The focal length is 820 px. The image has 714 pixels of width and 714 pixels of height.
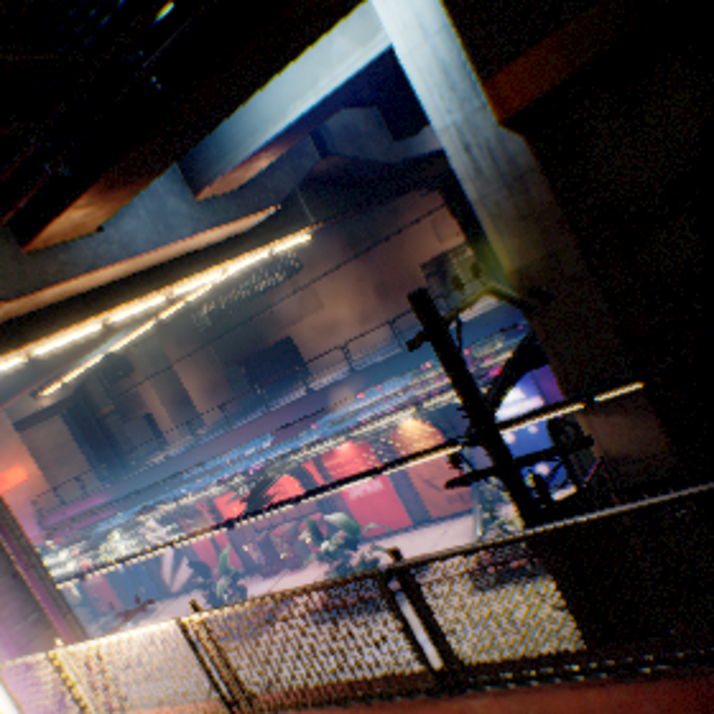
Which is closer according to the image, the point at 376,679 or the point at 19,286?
the point at 376,679

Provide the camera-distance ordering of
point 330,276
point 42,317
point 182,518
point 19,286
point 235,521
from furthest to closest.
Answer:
1. point 330,276
2. point 182,518
3. point 235,521
4. point 42,317
5. point 19,286

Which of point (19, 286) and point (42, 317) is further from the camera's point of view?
point (42, 317)

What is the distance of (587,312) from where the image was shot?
16.5 metres

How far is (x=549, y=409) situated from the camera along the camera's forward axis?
15649 mm

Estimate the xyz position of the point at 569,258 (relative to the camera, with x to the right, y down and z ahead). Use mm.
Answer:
(3901, -1709, 16361)

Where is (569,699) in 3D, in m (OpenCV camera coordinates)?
(1.54, 2.52, 5.87)

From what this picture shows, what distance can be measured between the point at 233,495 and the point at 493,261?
53.4 feet

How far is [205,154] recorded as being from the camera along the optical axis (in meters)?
19.3

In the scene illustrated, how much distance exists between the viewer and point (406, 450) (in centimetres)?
3349

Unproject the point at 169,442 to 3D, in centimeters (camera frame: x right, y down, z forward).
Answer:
(-1630, 755, 6870)

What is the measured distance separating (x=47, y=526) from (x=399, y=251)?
28.0m

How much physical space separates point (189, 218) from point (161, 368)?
51755mm

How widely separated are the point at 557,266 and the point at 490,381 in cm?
379

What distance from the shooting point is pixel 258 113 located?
18379 mm

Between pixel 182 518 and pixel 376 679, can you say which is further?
pixel 182 518

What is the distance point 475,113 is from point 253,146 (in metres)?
5.04

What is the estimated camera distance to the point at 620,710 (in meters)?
5.71

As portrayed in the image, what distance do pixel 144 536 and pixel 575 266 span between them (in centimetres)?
3287

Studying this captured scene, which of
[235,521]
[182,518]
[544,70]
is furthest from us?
[182,518]

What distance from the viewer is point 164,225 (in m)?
18.6

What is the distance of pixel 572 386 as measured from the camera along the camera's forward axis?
17057mm

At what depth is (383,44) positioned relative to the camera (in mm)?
16759
